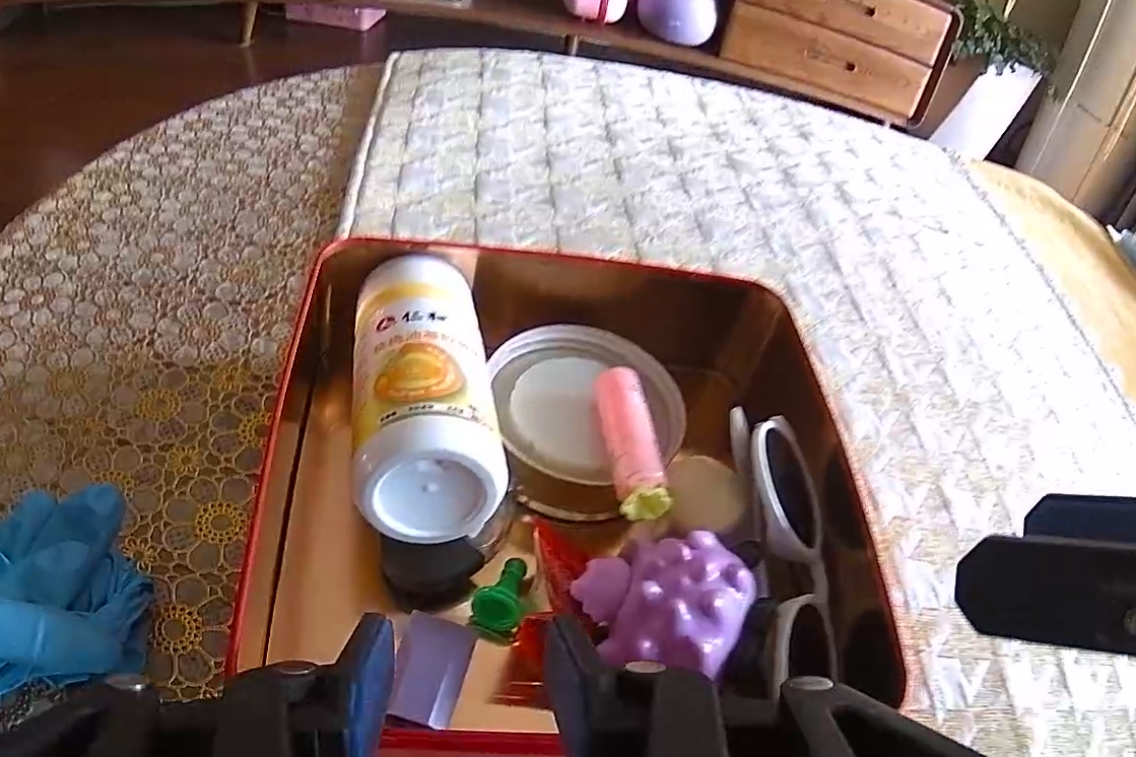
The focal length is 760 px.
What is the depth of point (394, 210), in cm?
38.7
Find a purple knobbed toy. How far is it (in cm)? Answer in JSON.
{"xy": [672, 600], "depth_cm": 20.0}
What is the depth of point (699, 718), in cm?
8.2
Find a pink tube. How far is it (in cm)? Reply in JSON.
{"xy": [621, 403], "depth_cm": 25.3}
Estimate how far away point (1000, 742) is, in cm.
22.7
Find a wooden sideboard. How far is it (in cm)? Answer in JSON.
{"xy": [836, 27], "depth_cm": 132.2}
